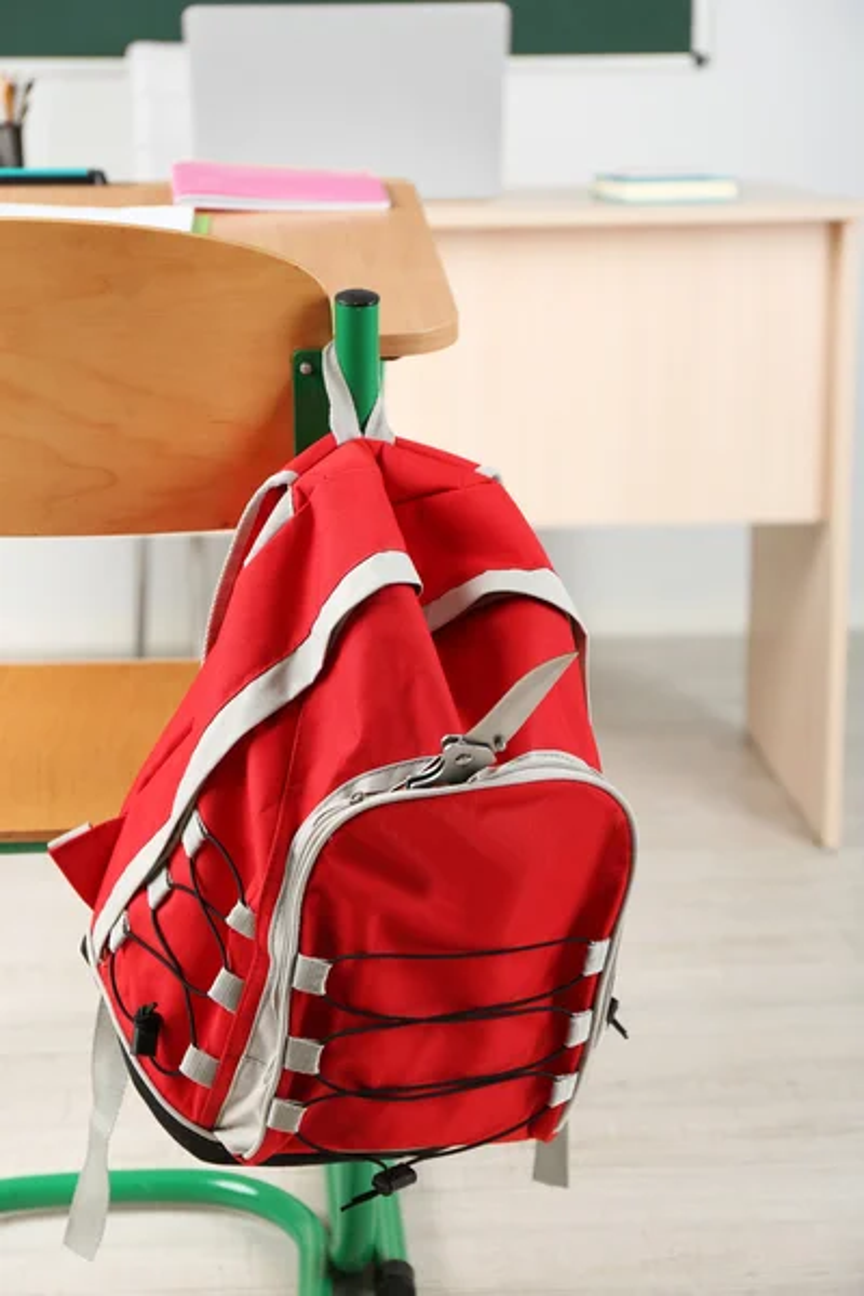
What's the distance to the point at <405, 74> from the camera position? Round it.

287 centimetres.

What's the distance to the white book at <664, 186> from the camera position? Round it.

293 centimetres.

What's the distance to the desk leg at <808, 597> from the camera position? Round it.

310 centimetres.

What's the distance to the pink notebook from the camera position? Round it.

227 centimetres.

